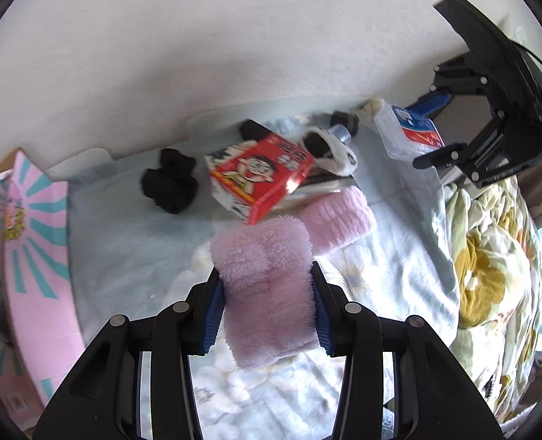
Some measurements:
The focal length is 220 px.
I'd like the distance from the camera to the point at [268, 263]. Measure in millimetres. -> About 109 millimetres from the camera.
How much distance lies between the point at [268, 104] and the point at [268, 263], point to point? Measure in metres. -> 0.27 metres or so.
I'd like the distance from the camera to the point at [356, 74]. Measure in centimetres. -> About 28 centimetres.
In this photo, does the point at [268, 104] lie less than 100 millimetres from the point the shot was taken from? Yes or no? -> No.
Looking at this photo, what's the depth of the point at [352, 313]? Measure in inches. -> That's 3 inches.
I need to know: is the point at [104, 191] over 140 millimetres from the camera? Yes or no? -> Yes.
